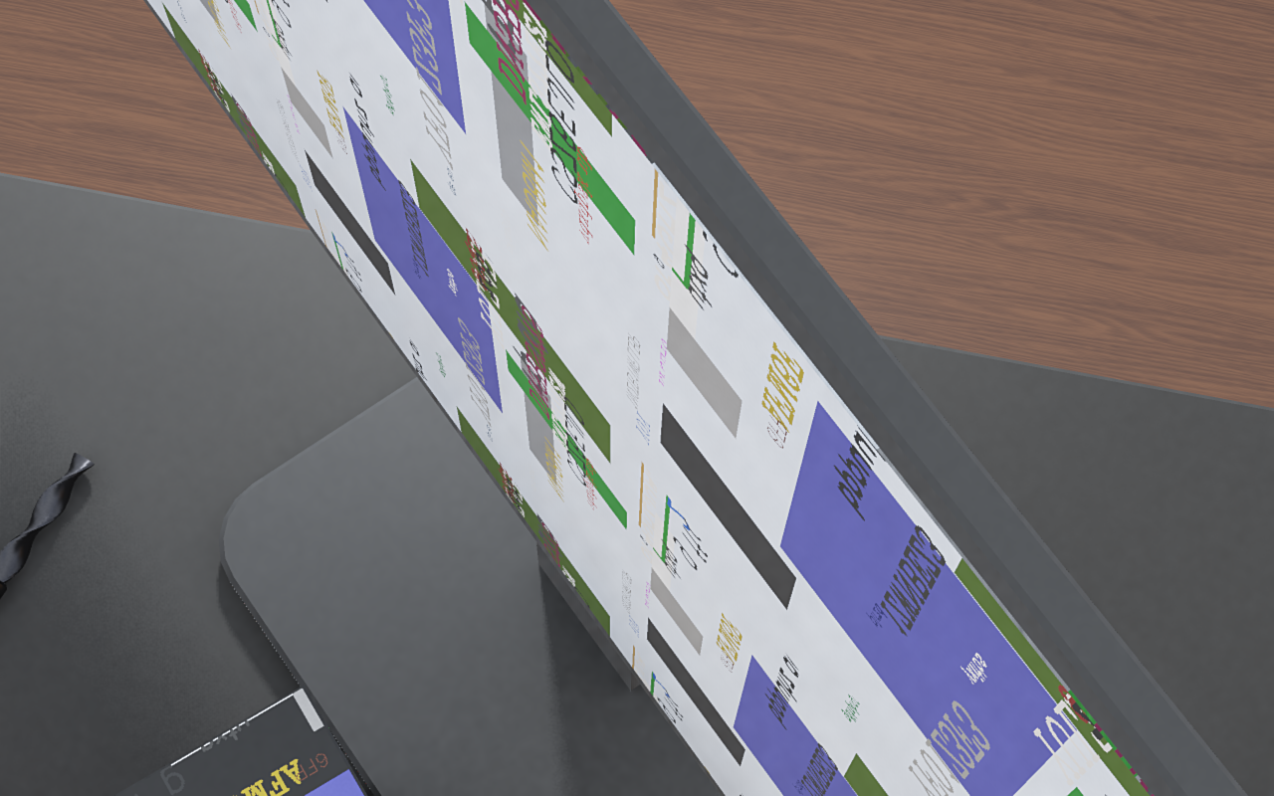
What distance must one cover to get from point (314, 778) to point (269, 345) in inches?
9.86

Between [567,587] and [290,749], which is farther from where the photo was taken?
[567,587]

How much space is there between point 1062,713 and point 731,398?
0.09 m

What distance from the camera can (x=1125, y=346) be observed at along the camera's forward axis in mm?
1742

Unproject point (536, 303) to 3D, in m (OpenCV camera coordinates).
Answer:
(-0.021, -0.020, 0.479)

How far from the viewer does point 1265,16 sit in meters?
1.84

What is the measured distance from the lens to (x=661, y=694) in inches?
25.27

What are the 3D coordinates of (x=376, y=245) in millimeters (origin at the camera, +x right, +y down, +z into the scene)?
(-71, -42, 618)

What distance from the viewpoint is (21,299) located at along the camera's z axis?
822 millimetres

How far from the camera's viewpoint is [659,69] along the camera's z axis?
0.34 m

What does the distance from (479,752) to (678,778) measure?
2.66 inches

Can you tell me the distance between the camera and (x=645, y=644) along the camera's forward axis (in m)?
0.61

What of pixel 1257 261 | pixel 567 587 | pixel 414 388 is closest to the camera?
pixel 567 587

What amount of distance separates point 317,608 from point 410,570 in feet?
0.11

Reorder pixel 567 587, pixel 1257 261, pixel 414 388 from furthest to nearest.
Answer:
1. pixel 1257 261
2. pixel 414 388
3. pixel 567 587

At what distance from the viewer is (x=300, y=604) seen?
0.78m

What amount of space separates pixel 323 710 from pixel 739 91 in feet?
3.69

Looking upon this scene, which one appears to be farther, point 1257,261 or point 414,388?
point 1257,261

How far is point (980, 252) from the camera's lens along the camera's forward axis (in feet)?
5.80

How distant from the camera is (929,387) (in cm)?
81.5

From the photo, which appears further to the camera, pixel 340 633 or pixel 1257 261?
pixel 1257 261

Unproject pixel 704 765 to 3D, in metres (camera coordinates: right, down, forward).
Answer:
(0.019, 0.106, 0.650)

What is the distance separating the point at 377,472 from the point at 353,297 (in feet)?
0.24
